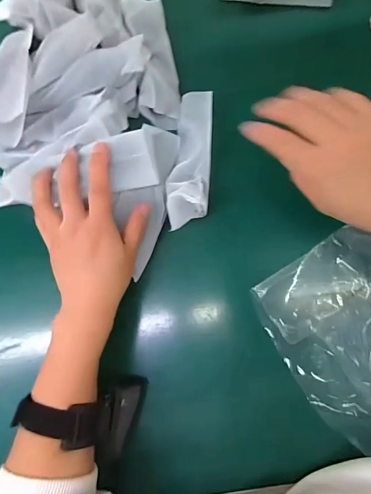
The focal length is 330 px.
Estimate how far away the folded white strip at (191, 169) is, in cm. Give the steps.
Opposite edges: (193, 91), (183, 226)
Actual size ≈ 13.7 cm
Apparent size = √((193 − 183)² + (226 − 91)²) = 135 px
Depth = focal length × actual size / apparent size = 330 × 13.7 / 135 = 33.5 cm
